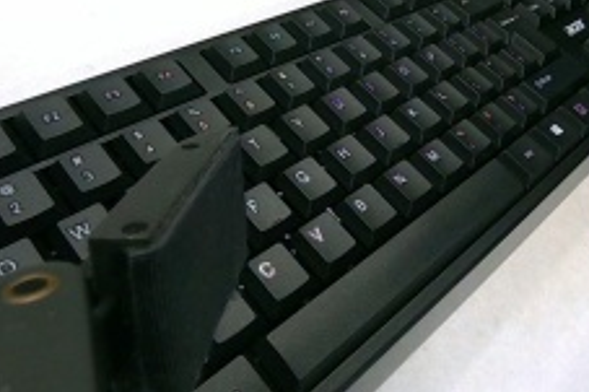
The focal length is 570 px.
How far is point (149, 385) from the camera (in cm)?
6.7
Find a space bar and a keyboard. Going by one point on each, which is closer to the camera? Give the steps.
Space bar: pixel (304, 349), depth ≈ 14.7 cm
Keyboard: pixel (421, 94), depth ≈ 23.4 cm
Depths: 14.7 < 23.4
Closer to the camera: space bar
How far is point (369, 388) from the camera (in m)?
0.16
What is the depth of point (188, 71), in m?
0.20
